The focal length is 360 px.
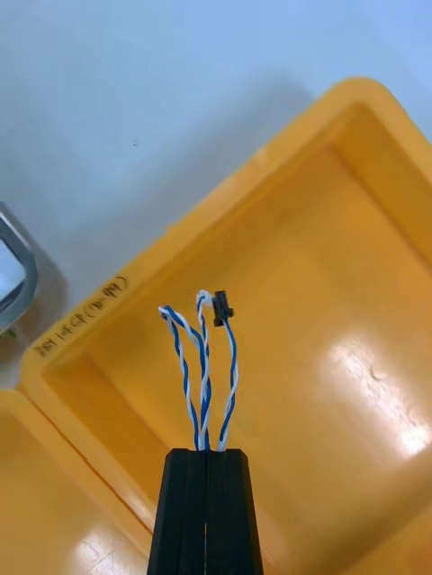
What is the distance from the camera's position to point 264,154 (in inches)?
8.92

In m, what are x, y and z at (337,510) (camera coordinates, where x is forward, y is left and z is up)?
(0.309, -0.114, -0.197)

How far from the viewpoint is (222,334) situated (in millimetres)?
299

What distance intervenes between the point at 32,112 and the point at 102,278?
0.482 ft

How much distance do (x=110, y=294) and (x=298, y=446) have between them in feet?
0.681

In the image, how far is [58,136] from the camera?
0.947 feet

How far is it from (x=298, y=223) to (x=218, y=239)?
6.7 centimetres

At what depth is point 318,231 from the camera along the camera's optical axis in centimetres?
29.1

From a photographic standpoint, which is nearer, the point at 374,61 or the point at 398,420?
the point at 374,61

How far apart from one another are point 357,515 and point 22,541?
29.8cm

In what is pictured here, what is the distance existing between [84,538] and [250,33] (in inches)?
17.72

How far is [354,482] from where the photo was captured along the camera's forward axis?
306 millimetres

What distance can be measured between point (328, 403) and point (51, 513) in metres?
0.261

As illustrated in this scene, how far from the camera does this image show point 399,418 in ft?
0.988

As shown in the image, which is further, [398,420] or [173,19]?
[398,420]

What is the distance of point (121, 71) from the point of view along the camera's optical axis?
0.283 metres

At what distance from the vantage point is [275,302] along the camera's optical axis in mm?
295

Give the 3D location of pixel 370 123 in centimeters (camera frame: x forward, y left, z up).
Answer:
(23.4, -10.8, 10.9)

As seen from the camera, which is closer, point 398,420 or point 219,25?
point 219,25

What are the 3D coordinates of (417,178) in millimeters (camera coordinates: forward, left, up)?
(237, -141, 74)

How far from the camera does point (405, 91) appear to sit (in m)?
0.279
